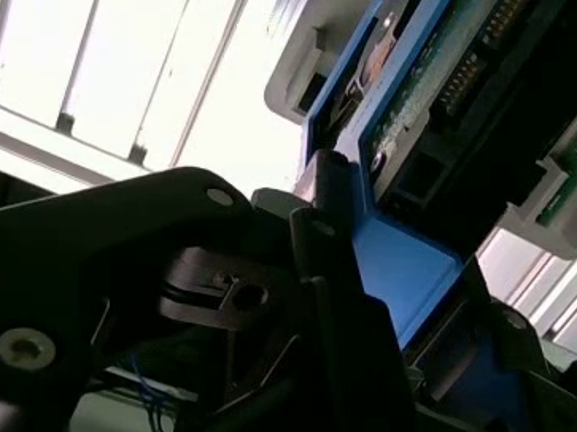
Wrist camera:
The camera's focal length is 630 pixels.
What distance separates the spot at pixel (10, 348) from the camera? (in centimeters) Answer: Around 7.0 cm
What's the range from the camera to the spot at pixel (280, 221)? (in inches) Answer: Around 4.8 in
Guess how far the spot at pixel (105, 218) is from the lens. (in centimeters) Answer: Around 9.6 cm
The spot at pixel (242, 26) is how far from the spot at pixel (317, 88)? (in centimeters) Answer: Around 5.1 cm
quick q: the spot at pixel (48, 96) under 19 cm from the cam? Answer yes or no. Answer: No
